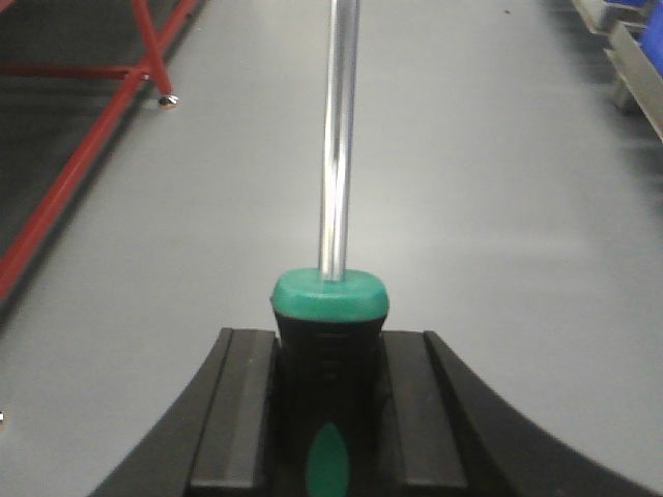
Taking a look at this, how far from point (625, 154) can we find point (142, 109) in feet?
5.892

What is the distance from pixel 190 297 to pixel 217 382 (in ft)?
4.571

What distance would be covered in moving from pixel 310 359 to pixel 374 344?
1.4 cm

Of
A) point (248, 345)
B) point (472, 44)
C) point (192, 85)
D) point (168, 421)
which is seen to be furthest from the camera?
point (472, 44)

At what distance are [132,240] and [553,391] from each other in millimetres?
1246

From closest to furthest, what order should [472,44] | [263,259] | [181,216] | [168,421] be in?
[168,421] → [263,259] → [181,216] → [472,44]

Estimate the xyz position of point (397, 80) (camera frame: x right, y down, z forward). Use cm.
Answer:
(27.5, -62.7, 214.3)

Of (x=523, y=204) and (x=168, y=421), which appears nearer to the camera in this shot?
(x=168, y=421)

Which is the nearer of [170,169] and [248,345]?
[248,345]

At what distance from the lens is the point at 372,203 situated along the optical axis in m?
1.662

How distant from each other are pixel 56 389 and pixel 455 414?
141.6cm

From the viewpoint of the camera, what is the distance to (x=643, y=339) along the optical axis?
1.314m

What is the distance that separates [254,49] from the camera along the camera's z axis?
91.92 inches

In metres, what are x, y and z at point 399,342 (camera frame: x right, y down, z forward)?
(0.016, 0.026, 0.117)

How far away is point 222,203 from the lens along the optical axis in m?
1.679

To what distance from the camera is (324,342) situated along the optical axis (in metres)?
0.107

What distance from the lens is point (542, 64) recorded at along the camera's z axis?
2211mm

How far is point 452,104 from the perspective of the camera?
2.022 m

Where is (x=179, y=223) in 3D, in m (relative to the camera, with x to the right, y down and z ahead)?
(-0.479, -0.023, 1.625)

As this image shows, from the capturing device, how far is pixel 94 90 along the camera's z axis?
2.095m

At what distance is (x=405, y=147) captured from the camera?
1846 millimetres

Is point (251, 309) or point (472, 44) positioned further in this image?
point (472, 44)

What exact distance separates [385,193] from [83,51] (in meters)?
1.675
